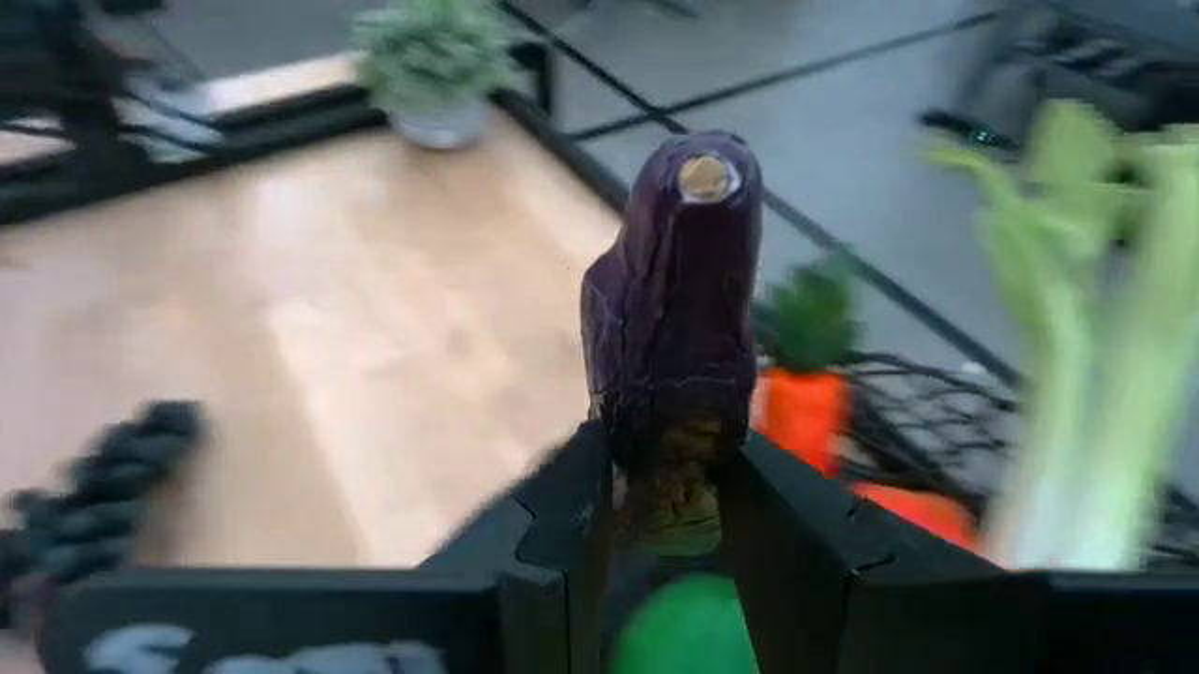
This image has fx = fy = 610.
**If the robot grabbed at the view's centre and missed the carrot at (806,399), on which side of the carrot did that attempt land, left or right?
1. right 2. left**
2

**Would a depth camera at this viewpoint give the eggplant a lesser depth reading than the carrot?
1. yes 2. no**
1

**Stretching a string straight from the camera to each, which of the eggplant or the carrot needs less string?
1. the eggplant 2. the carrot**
1

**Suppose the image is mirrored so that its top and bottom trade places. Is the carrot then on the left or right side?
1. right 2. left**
1

